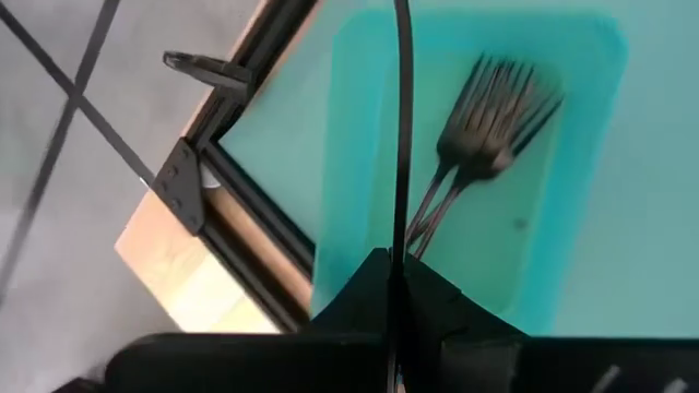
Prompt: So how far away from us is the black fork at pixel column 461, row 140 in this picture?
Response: Depth: 22.1 centimeters.

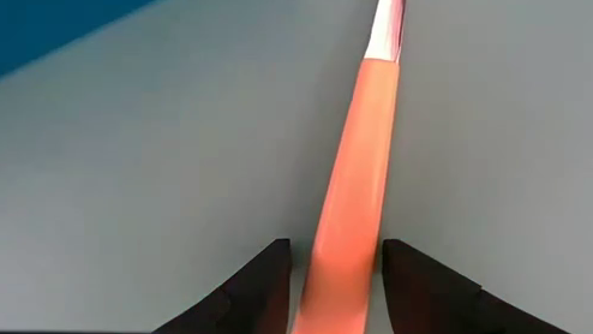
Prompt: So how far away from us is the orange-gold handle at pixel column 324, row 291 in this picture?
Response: Depth: 9.7 centimeters.

